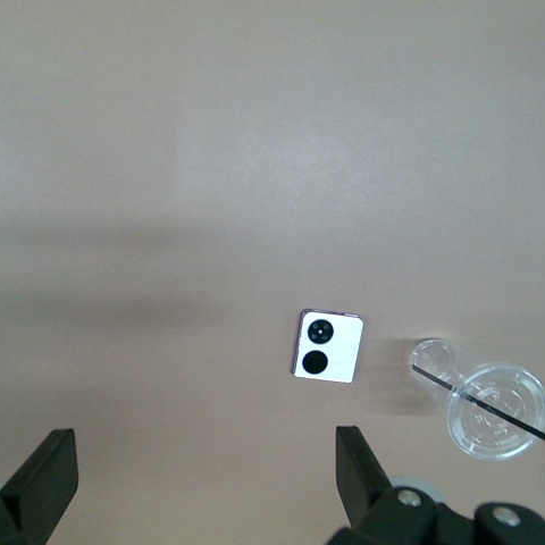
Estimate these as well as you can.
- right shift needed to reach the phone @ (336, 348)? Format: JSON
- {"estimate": true}
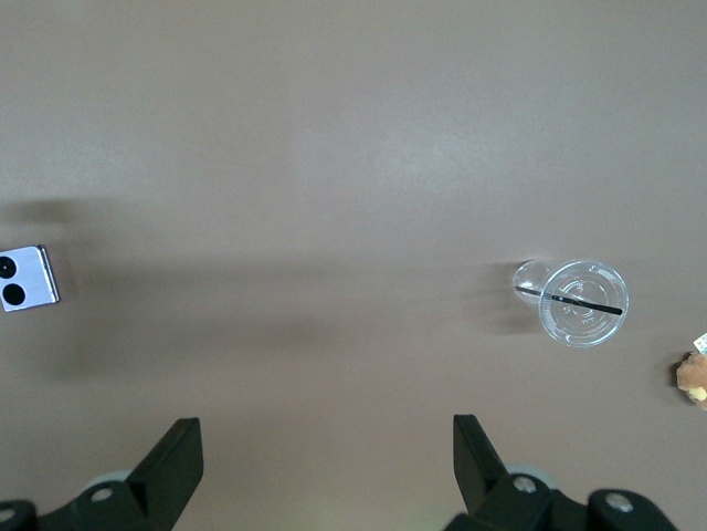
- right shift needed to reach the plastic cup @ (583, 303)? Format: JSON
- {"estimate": true}
